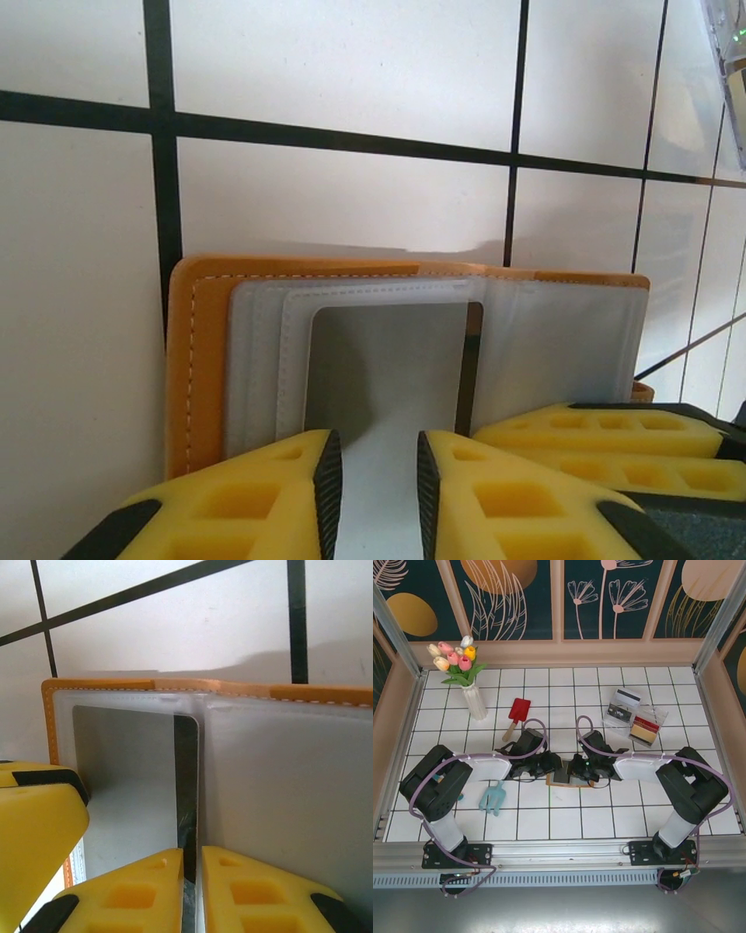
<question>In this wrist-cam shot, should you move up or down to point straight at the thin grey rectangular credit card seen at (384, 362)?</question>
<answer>Camera frame says up.</answer>
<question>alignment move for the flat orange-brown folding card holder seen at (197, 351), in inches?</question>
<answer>1.2 inches to the left and 1.1 inches up, then it's aligned.</answer>
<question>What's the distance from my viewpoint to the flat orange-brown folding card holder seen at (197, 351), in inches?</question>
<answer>The depth is 3.0 inches.</answer>
